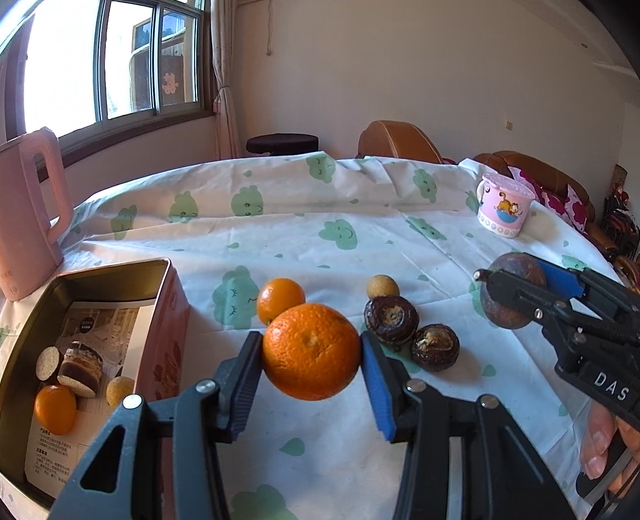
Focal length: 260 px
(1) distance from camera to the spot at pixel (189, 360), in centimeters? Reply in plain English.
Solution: From where the picture was taken, the spot at pixel (189, 360) is about 15.3 centimeters away.
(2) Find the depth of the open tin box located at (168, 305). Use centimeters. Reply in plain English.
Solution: In camera coordinates, the open tin box located at (168, 305) has a depth of 14.9 centimeters.
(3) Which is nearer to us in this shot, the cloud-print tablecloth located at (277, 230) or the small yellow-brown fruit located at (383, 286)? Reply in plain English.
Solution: Looking at the cloud-print tablecloth located at (277, 230) and the small yellow-brown fruit located at (383, 286), what sits nearer the lens is the small yellow-brown fruit.
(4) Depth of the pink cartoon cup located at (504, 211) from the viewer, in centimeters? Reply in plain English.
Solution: The distance between the lens and the pink cartoon cup located at (504, 211) is 32.2 centimeters.
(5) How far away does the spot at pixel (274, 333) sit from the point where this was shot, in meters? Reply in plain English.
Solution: The spot at pixel (274, 333) appears at a camera distance of 0.104 meters.
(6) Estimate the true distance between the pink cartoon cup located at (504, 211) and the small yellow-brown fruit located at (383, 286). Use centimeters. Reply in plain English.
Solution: The vector from the pink cartoon cup located at (504, 211) to the small yellow-brown fruit located at (383, 286) has a length of 29.1 centimeters.
